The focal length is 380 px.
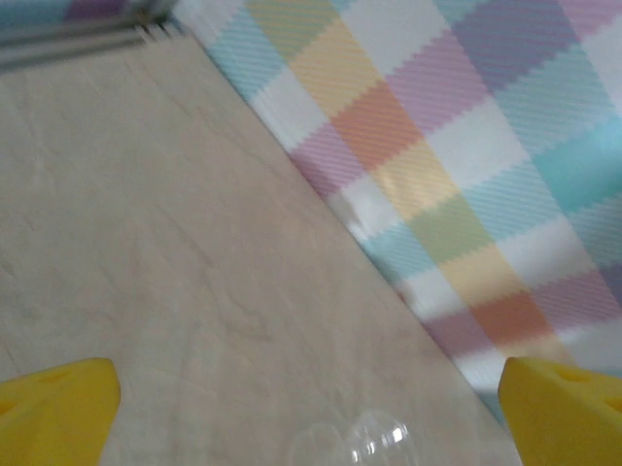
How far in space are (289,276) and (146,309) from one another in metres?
0.175

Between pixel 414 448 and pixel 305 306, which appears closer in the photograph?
pixel 305 306

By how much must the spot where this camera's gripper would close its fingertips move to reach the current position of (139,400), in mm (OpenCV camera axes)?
(-122, 86, 184)

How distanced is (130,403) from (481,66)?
0.458 m

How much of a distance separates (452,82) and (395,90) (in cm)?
6.4

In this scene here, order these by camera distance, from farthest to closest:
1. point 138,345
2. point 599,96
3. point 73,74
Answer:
point 599,96, point 73,74, point 138,345

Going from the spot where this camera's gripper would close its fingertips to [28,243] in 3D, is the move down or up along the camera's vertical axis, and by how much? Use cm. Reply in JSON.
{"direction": "up", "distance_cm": 2.9}

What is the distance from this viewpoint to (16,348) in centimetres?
23.8

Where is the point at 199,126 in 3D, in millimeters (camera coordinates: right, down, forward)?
(-121, -124, 437)

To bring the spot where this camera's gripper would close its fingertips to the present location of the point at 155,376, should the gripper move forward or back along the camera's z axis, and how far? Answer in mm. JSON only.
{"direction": "forward", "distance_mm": 199}

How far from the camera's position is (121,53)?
397 mm

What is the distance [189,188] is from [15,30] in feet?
0.698

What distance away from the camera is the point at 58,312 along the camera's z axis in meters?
0.262

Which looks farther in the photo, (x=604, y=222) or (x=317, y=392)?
(x=604, y=222)

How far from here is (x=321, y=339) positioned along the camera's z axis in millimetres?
438

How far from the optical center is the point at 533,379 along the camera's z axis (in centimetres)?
8.0

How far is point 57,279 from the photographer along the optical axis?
270 mm

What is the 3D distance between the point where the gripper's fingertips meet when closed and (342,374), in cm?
37.2

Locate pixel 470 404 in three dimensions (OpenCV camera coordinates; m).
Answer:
(0.276, 0.284, 0.631)

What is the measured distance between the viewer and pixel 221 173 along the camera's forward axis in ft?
1.417

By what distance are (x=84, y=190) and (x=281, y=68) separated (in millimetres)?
290

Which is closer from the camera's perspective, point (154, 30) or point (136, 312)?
point (136, 312)

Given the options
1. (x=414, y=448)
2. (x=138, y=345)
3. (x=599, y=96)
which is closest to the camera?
(x=138, y=345)

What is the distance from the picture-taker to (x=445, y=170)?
479 mm

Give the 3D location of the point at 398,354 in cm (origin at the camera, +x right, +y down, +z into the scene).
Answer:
(13.2, 17.1, 53.9)

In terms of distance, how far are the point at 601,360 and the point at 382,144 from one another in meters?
0.444

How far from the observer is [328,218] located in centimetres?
54.8
